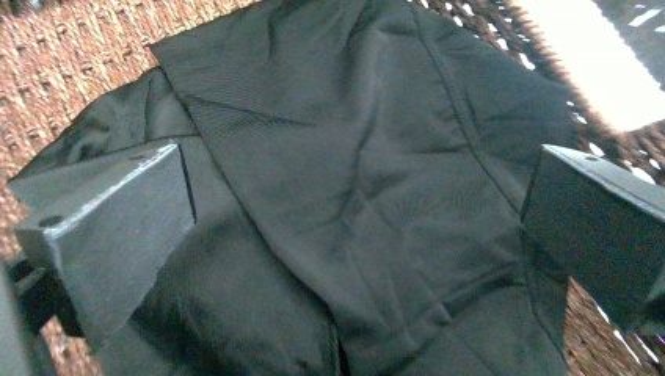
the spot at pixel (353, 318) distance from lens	126 millimeters
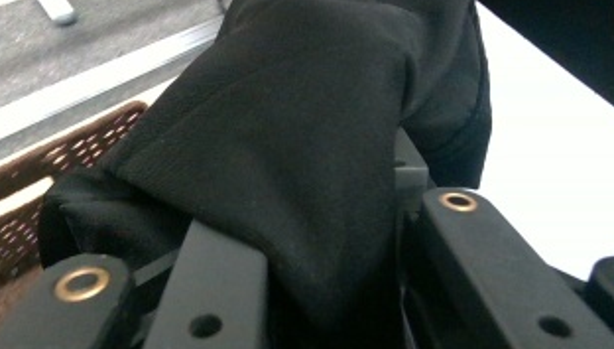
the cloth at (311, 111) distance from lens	87 millimeters
